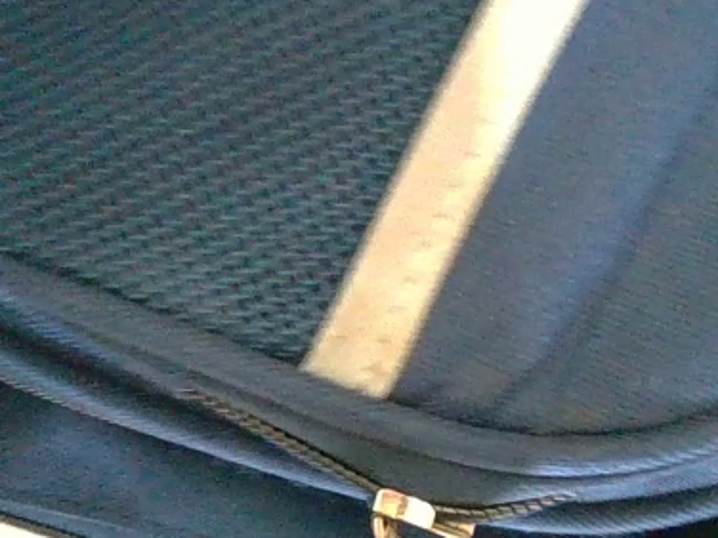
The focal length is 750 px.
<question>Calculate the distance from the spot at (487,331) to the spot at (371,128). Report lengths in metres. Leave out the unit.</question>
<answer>0.029</answer>
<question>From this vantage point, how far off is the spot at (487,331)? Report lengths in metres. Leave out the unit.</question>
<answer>0.094</answer>
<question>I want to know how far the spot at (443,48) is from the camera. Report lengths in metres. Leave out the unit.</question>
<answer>0.092</answer>
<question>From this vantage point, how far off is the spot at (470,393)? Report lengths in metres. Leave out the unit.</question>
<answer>0.095</answer>
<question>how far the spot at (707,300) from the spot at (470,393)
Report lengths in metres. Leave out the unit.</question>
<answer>0.033</answer>
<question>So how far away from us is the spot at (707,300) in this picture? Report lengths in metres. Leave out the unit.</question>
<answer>0.096</answer>
